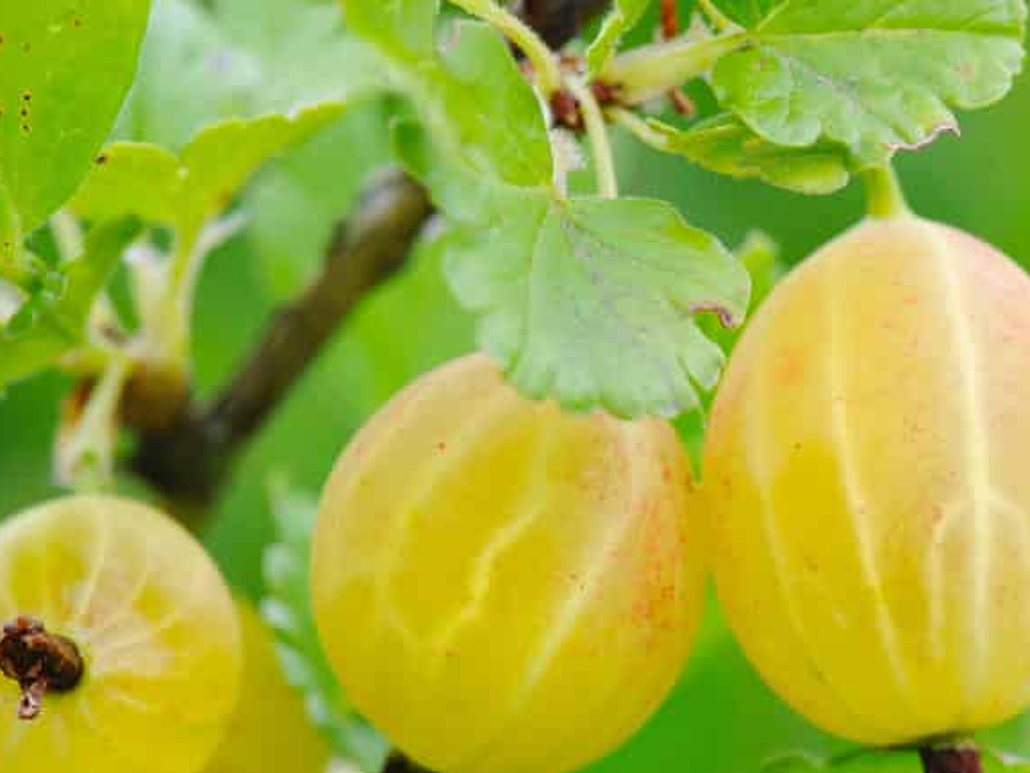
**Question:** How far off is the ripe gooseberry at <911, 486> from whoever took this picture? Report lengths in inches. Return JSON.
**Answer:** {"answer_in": 4.6}

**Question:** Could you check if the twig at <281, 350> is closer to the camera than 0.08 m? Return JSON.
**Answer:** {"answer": false}

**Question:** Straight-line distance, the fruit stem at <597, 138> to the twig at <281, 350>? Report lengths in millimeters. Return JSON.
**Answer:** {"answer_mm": 42}

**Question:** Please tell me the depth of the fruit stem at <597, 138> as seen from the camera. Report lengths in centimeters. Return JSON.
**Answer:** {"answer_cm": 12.3}

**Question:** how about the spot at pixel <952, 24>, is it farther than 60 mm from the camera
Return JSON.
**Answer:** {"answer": true}

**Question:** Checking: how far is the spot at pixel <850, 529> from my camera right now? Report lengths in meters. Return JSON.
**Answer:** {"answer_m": 0.118}

